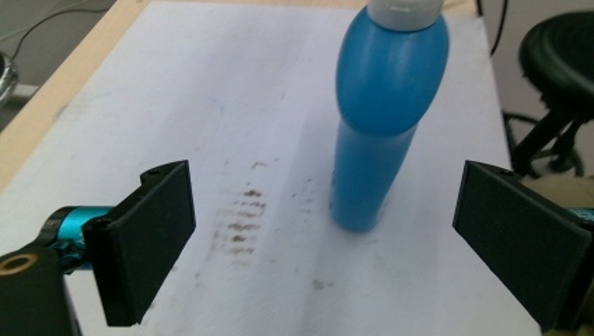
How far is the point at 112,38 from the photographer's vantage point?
0.474 metres

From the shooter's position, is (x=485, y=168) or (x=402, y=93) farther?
(x=402, y=93)

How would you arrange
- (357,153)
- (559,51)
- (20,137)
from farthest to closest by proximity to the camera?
(559,51), (20,137), (357,153)

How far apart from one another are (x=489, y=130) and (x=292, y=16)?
30.2cm

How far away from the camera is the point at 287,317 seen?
0.771 ft

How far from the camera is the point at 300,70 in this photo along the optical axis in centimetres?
37.8

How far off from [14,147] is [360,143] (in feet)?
1.433

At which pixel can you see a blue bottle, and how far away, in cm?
[381, 126], 14.5 cm

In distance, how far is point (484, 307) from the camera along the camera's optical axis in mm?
229

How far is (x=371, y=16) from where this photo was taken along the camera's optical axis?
0.137 meters

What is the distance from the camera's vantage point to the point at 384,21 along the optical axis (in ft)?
0.434

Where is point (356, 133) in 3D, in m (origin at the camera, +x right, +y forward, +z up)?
(0.031, 0.161, 0.018)

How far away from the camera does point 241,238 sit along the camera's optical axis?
271mm

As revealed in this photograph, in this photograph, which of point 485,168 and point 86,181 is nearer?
point 485,168

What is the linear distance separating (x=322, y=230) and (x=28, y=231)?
0.281m

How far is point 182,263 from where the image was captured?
0.262 meters

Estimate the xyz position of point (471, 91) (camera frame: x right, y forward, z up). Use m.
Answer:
(0.196, 0.340, 0.086)

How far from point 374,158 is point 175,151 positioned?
232mm
